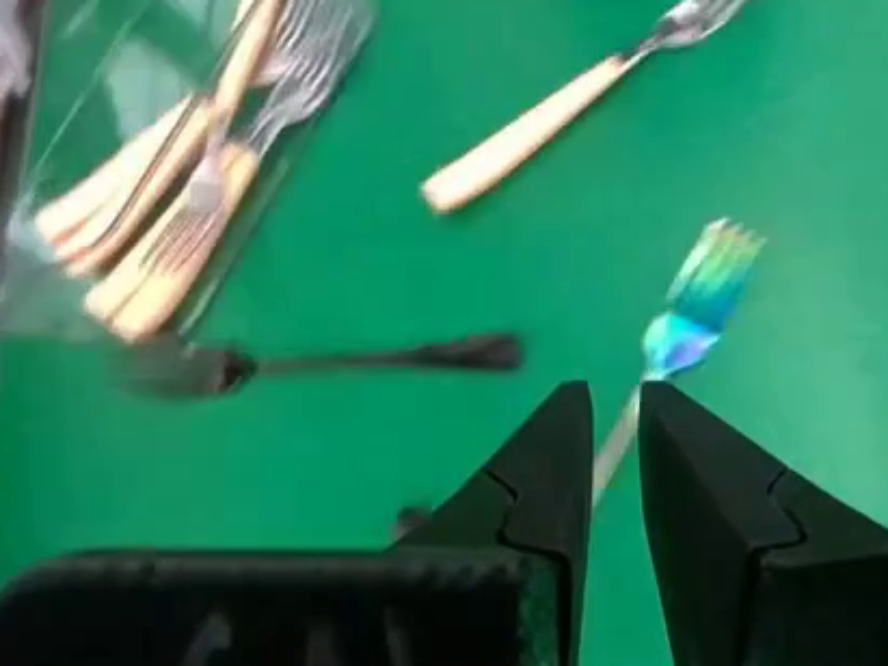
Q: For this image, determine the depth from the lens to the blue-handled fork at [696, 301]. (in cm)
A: 31.7
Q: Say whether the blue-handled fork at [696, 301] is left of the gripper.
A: No
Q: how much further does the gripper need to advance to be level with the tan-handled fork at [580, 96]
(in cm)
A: 26.4
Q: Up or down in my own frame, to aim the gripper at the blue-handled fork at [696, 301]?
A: down
